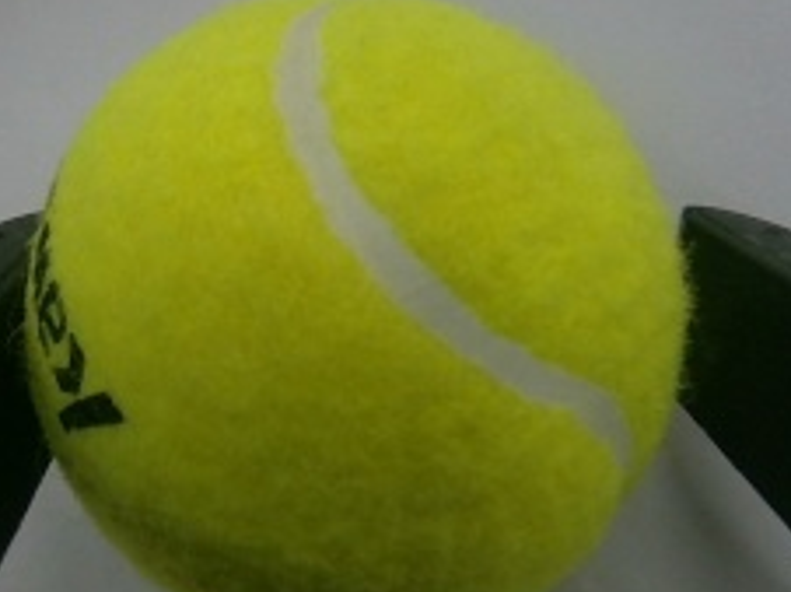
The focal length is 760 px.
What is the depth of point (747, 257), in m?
0.083
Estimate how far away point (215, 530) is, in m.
0.061
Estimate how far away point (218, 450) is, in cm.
6.5
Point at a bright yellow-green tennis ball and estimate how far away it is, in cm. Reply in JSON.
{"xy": [362, 299], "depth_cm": 6.0}
